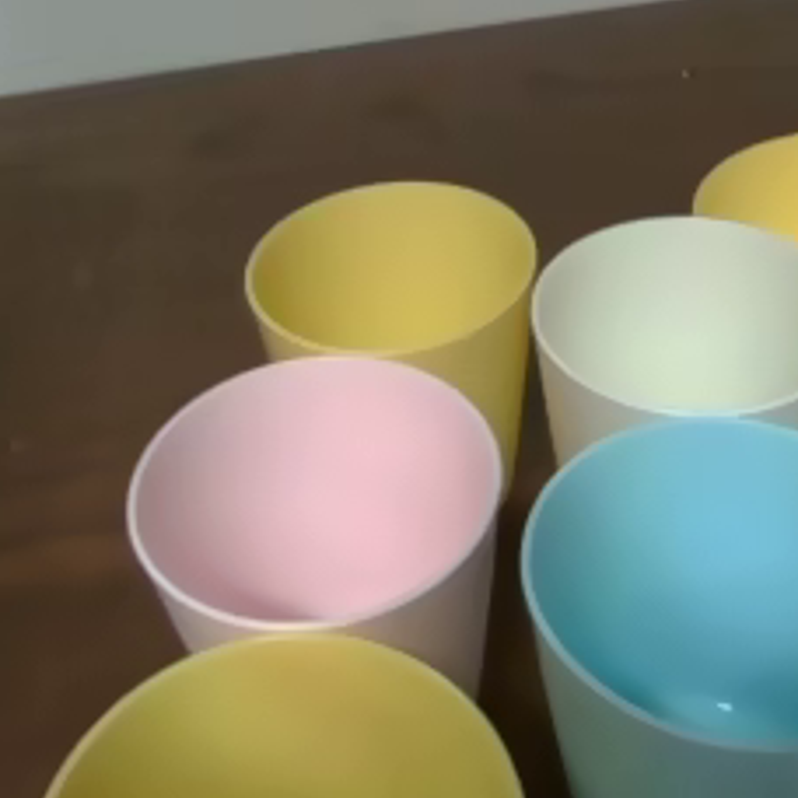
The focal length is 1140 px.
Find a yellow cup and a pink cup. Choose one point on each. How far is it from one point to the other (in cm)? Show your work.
Yellow cup: pixel (292, 785), depth: about 21.1 cm
Pink cup: pixel (323, 477), depth: about 27.6 cm
Difference across the image: about 4.7 cm
Depth difference = 27.6 - 21.1 = 6.5 cm
Straight-line distance = sqrt(difference across the image^2 + depth difference^2) = sqrt(4.7^2 + 6.5^2) = 8.0 cm
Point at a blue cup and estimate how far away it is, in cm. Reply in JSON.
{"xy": [733, 572], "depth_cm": 25.2}
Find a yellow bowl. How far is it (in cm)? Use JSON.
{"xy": [393, 271], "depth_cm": 33.4}
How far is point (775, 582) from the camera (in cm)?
24.9
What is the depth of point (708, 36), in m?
0.60
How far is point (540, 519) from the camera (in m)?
0.22
